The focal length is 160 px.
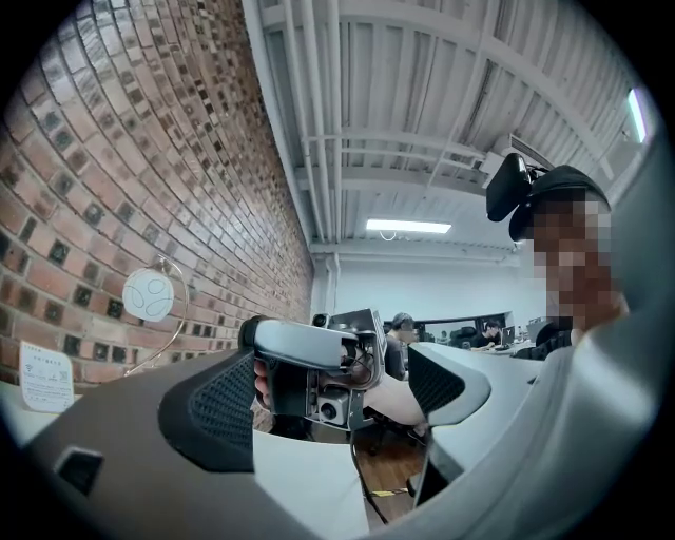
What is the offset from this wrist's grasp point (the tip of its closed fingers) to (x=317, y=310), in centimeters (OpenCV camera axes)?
(-37.4, 84.1, 304.7)

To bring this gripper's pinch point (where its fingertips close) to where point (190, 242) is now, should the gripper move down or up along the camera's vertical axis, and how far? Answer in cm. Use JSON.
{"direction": "up", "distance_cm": 15.4}

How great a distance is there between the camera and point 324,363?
109 millimetres

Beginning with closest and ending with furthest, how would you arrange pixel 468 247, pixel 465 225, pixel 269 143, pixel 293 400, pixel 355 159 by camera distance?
pixel 293 400 < pixel 269 143 < pixel 355 159 < pixel 465 225 < pixel 468 247

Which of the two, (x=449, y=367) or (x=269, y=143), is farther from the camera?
(x=269, y=143)

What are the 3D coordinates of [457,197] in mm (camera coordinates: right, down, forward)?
(1674, -956, 1779)

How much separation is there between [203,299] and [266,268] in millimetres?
661

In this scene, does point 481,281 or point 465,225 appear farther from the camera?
point 481,281

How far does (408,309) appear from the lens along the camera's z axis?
2949 millimetres

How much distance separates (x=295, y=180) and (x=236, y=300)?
157.5 cm

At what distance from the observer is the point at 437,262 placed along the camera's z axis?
3023 mm

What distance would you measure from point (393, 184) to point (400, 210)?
79.8cm

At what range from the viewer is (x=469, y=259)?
2.860 metres

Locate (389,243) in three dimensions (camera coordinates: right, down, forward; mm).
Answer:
(1059, -469, 3017)

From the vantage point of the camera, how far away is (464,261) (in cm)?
290.9

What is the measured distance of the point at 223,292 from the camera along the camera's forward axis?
0.728 m

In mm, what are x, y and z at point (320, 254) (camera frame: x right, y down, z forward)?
(-309, -237, 3067)

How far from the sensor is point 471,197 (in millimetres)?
1712

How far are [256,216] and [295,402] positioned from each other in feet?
3.784

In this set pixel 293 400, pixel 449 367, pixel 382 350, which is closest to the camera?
pixel 449 367

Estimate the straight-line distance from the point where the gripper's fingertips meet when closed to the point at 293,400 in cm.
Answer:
9.4

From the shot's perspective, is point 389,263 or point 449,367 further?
point 389,263

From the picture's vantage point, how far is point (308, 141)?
3.986 ft

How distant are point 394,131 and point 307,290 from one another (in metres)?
2.659

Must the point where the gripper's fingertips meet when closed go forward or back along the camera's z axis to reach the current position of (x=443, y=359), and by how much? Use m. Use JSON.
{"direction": "back", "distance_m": 0.055}

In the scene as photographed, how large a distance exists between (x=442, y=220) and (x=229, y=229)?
315.5cm

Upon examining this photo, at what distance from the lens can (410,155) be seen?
4.591ft
